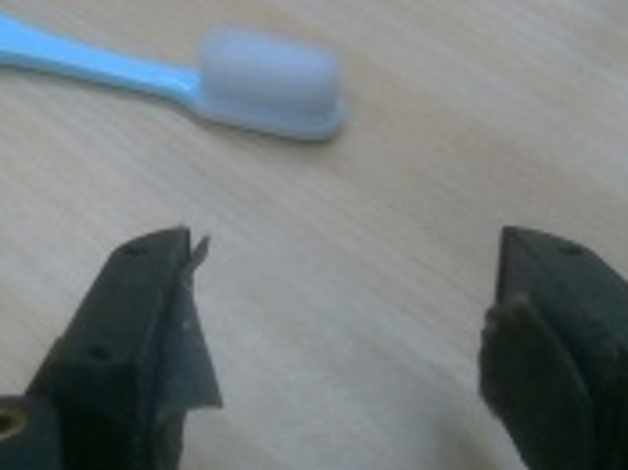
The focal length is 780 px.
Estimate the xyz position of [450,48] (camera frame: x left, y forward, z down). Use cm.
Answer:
(-2.9, 16.6, -3.9)

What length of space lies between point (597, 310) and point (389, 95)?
0.088 metres

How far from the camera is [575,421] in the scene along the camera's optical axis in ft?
0.256

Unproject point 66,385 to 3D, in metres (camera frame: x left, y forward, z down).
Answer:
(0.022, 0.068, 0.013)

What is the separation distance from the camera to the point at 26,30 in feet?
0.522

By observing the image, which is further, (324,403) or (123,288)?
(324,403)

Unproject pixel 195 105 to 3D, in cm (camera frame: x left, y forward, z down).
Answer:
(2.3, 15.2, -2.5)

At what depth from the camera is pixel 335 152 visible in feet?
0.497

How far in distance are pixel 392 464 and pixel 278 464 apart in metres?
0.018

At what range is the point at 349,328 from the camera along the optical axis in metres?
0.132

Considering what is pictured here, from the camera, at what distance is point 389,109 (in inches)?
6.19

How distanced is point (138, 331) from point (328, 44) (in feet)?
0.349

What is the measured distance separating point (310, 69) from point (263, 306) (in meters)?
0.044

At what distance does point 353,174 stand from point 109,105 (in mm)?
52

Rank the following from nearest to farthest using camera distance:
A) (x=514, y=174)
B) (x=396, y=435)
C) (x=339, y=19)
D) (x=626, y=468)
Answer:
(x=626, y=468) → (x=396, y=435) → (x=514, y=174) → (x=339, y=19)

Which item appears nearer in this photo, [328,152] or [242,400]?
[242,400]

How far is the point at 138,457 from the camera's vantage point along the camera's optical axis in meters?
0.069

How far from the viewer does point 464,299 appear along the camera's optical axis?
0.445 ft

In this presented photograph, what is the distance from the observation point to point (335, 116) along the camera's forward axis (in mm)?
150

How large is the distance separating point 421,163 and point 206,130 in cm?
4.3

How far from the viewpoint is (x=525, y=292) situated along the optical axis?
93mm

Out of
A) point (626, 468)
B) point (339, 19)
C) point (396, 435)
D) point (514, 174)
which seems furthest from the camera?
point (339, 19)

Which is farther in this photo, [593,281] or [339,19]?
[339,19]
